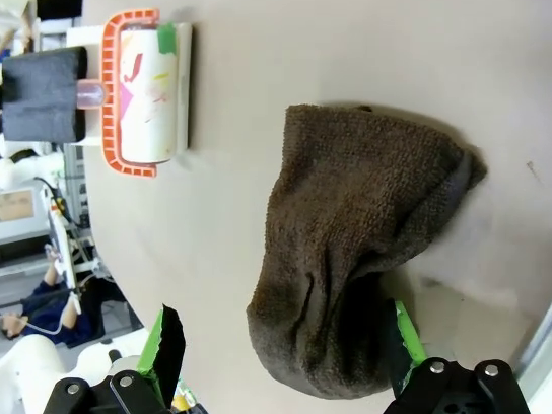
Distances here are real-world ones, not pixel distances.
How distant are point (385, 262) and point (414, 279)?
0.033 metres

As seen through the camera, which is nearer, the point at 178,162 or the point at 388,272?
the point at 388,272

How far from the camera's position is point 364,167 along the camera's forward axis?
0.142m

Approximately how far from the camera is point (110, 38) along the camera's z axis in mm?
249

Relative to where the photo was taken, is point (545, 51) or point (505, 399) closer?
point (505, 399)

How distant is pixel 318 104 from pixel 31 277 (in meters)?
5.281

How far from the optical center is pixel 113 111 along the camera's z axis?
272 mm

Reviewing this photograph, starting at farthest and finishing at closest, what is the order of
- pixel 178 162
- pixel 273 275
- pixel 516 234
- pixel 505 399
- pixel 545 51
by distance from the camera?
1. pixel 178 162
2. pixel 273 275
3. pixel 516 234
4. pixel 545 51
5. pixel 505 399

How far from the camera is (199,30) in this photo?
26.6cm

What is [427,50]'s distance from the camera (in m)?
0.136

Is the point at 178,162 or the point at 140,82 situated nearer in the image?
the point at 140,82

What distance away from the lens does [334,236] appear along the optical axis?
0.141 metres

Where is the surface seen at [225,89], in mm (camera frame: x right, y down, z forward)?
(-35, -83, 252)

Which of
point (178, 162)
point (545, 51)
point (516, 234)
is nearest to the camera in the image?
point (545, 51)

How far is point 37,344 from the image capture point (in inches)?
25.27

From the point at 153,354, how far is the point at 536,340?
0.129m

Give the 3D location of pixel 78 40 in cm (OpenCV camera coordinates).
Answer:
(-17.0, -14.5, 26.6)

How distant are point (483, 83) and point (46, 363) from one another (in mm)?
778

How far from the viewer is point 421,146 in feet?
0.417

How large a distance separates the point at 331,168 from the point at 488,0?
0.096 m

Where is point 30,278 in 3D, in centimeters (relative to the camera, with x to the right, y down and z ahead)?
(-328.4, 97.6, 415.5)

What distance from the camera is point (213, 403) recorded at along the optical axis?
0.392 meters

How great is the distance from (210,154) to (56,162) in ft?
6.182
